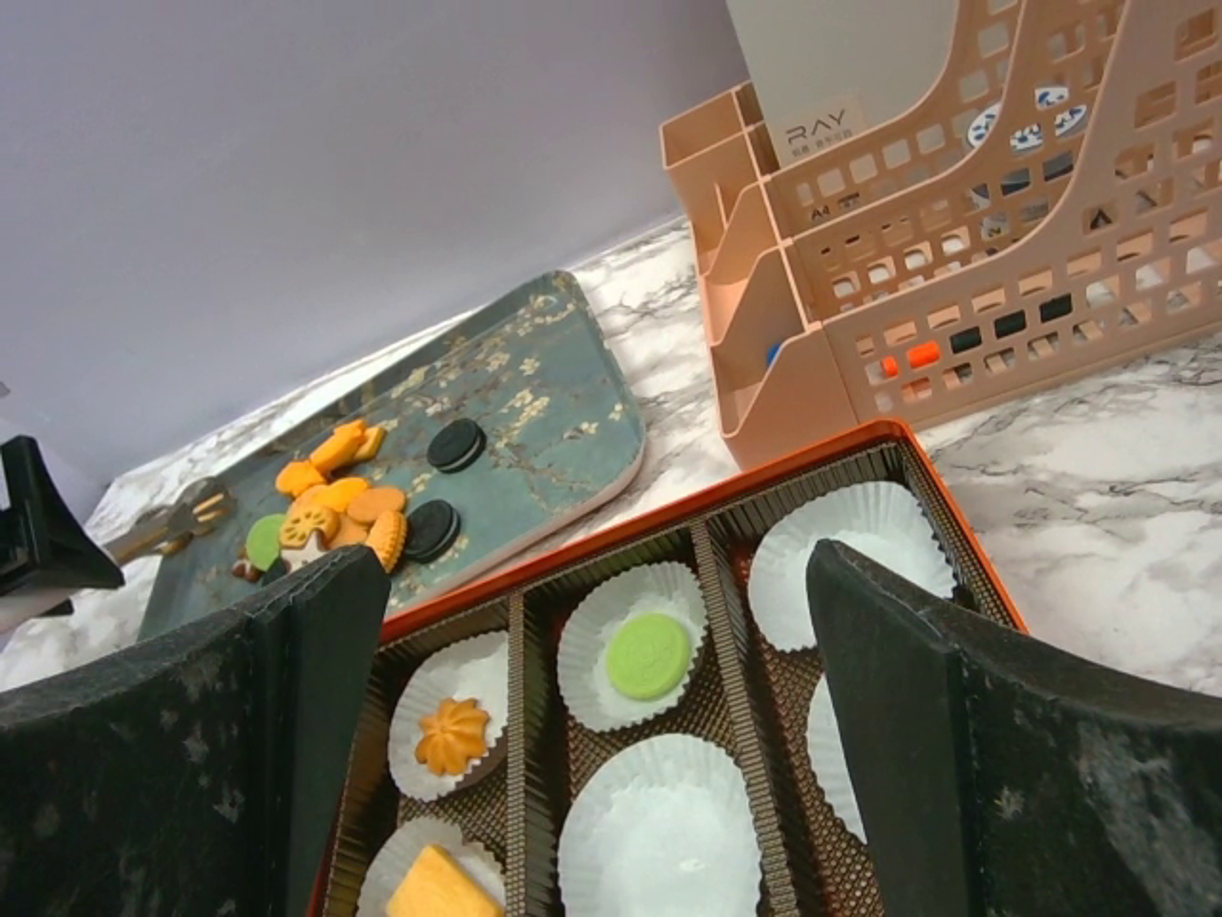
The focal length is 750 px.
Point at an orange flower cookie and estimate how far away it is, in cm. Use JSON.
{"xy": [451, 744], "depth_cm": 38.8}
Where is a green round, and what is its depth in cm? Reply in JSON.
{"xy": [652, 648], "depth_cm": 37.4}
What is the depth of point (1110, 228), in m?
0.317
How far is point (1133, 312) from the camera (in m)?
0.347
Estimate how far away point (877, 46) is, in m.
0.455
